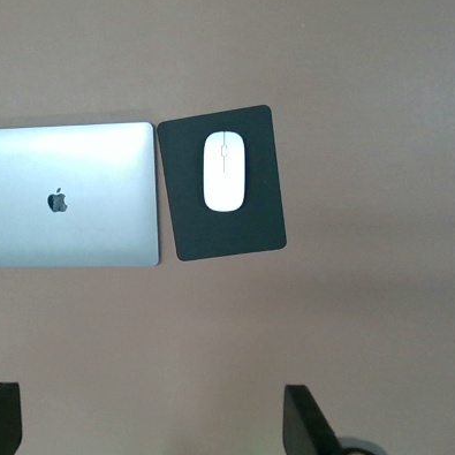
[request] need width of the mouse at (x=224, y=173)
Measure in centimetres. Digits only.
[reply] 5.9
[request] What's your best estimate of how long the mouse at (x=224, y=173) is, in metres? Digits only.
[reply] 0.113
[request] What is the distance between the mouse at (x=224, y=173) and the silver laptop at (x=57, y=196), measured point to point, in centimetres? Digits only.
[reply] 25.2
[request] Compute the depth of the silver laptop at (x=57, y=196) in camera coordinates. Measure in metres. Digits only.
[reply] 0.673
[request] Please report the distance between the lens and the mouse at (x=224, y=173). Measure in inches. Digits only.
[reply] 25.0
